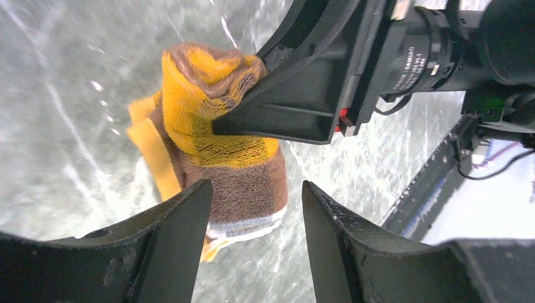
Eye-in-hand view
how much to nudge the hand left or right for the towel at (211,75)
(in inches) 1.1 in to the left
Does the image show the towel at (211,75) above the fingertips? yes
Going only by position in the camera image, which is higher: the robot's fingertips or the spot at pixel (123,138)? the spot at pixel (123,138)
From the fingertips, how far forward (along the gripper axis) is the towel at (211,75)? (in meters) 0.054 m
